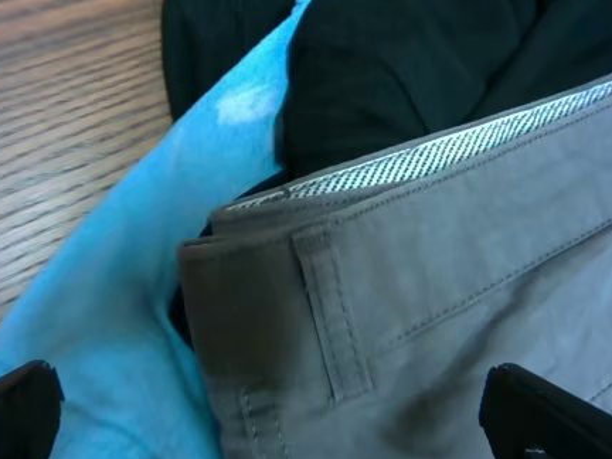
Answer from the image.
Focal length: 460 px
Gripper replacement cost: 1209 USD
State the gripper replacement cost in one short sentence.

The gripper replacement cost is 1209 USD.

From the camera's point of view, which is nearer: point column 180, row 251 or the black garment at column 390, row 37?

point column 180, row 251

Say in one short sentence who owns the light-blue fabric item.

The photo can't tell me who owns the light-blue fabric item.

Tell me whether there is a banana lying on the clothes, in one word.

No.

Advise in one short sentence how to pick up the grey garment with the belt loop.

Pinch a fold of its waistband firmly and lift slowly so the fabric beneath it isn't dragged along.

